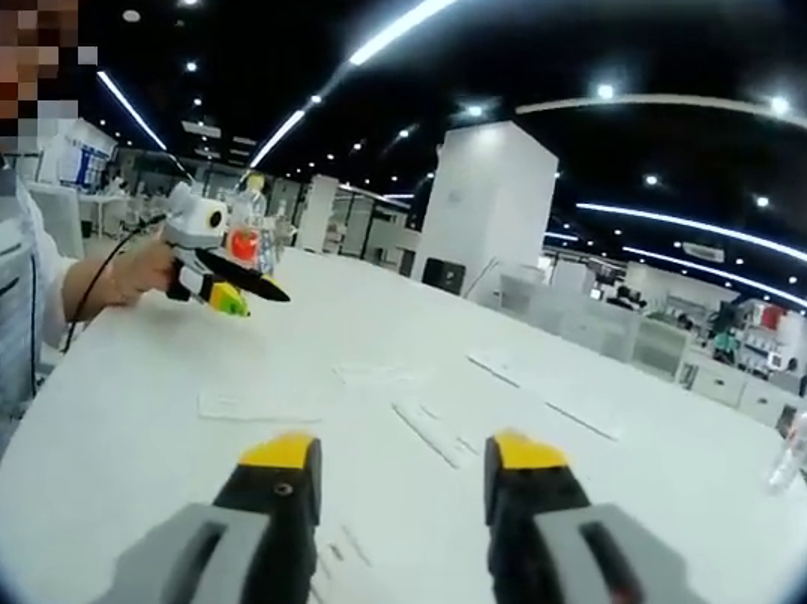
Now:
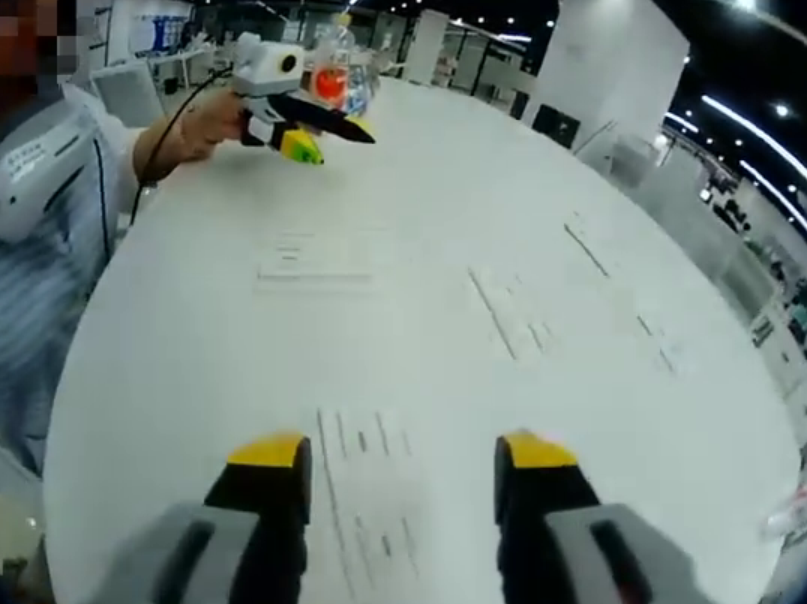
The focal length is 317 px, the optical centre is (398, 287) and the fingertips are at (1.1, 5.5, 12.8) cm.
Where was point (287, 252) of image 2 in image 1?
[223, 398]
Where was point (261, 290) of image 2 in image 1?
[200, 426]
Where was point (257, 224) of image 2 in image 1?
[189, 371]
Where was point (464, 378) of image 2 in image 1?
[412, 488]
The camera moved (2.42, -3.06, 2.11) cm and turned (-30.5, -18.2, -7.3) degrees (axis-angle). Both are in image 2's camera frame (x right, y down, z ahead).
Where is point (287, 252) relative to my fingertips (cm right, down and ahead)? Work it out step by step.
In image 1: (223, 398)
Lens distortion: too large to triangulate
Depth by eye ≈ 26.4 cm
Right of the camera ≈ -9.8 cm
Down from the camera ≈ -3.0 cm
Offset = (right, down, depth) - fingertips = (-9.8, -3.0, 26.4) - (1.1, 5.5, 12.8) = (-10.9, -8.5, 13.6) cm
Is that point where the fingertips would close? no
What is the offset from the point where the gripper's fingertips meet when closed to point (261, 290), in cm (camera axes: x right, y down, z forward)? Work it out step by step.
In image 1: (200, 426)
Lens distortion: too large to triangulate
Depth by eye ≈ 22.7 cm
Right of the camera ≈ -10.5 cm
Down from the camera ≈ 0.2 cm
Offset = (right, down, depth) - fingertips = (-10.5, 0.2, 22.7) - (1.1, 5.5, 12.8) = (-11.6, -5.3, 9.9) cm
Is that point where the fingertips would close? no
